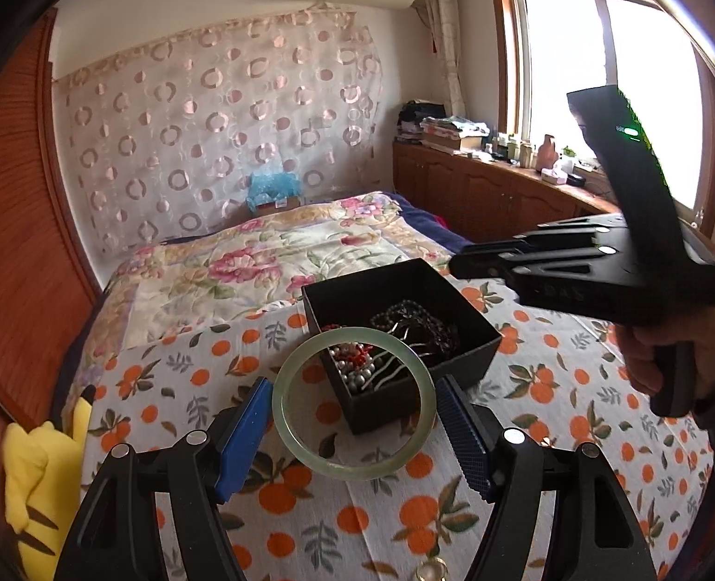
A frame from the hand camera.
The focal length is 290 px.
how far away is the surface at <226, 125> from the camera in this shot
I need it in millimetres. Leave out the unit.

1501

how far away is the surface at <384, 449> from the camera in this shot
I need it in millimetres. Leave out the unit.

186

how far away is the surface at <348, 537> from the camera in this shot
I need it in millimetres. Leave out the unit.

132

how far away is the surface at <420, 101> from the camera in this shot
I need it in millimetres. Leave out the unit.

1758

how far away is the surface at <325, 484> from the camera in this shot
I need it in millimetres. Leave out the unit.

164

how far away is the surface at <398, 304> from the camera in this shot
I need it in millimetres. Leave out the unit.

299

